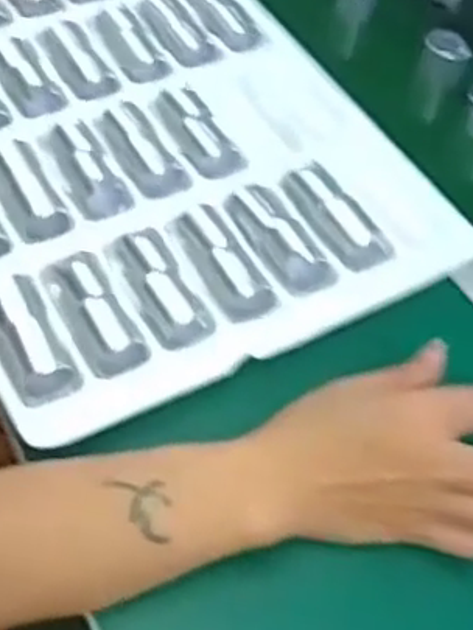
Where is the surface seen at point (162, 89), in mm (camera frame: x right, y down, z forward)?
(-53, -163, 679)

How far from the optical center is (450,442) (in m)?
0.507

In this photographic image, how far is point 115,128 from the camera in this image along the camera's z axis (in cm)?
64.9

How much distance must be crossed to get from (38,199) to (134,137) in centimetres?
8.5

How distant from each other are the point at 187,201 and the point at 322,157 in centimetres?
10.4

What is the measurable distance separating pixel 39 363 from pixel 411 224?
25.6 centimetres

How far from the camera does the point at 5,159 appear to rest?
62.6cm

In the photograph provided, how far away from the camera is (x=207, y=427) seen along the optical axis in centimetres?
55.3

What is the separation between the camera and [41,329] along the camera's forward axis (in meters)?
0.554

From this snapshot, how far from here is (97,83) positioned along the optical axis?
67.5 cm

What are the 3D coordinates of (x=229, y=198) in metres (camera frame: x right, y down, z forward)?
(-0.005, -0.076, 0.625)

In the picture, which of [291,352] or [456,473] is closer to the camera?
[456,473]

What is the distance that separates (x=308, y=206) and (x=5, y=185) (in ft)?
0.654

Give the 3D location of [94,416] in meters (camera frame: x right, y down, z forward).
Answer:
(-0.079, 0.055, 0.535)

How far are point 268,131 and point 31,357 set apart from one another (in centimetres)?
24.5

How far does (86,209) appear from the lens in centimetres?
61.0

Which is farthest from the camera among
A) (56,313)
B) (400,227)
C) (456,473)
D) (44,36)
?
(44,36)

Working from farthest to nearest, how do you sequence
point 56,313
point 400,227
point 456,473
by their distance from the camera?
1. point 400,227
2. point 56,313
3. point 456,473

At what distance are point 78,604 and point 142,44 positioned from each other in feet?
1.353

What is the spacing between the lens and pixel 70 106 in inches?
25.92

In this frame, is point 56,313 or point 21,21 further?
point 21,21

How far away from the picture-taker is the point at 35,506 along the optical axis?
1.552 ft

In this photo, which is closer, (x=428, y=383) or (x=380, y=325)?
(x=428, y=383)
